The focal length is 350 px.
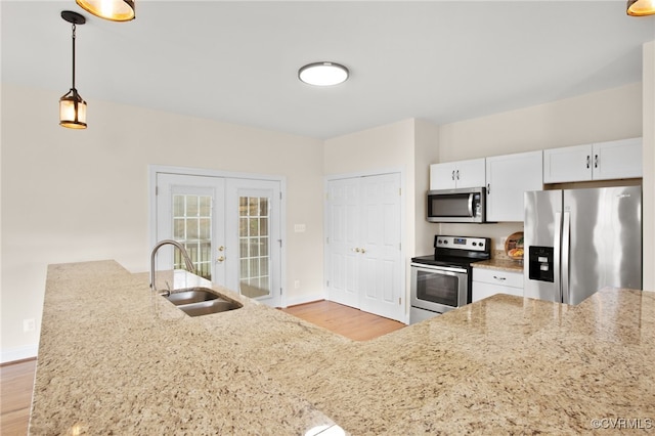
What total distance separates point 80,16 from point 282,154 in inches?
119

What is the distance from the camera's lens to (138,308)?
141cm

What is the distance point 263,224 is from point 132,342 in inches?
150

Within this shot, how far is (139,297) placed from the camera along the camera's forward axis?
161cm

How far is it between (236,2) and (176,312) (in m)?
1.68

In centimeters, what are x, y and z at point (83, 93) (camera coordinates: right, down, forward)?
(-232, -118, 329)

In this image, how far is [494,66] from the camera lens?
106 inches

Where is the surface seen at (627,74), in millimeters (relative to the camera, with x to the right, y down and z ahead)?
(2456, -1176, 2838)

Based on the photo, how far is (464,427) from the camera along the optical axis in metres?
0.58

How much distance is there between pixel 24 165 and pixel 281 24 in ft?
9.08

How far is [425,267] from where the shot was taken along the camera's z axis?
12.8ft

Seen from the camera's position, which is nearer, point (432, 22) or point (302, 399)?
point (302, 399)

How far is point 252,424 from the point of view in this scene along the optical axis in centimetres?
58

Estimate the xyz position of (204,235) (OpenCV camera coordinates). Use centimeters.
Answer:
(-151, 22, 425)

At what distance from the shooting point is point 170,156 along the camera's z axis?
3980mm

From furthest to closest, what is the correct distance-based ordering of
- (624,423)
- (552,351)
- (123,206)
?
(123,206) → (552,351) → (624,423)

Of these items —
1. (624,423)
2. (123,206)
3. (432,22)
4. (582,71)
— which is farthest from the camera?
(123,206)

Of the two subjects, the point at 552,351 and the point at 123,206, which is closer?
the point at 552,351

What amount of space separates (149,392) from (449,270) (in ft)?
11.3

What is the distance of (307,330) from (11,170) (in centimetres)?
338

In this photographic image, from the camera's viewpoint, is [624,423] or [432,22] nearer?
[624,423]

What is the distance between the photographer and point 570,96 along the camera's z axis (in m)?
3.37

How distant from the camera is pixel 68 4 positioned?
1.94 metres
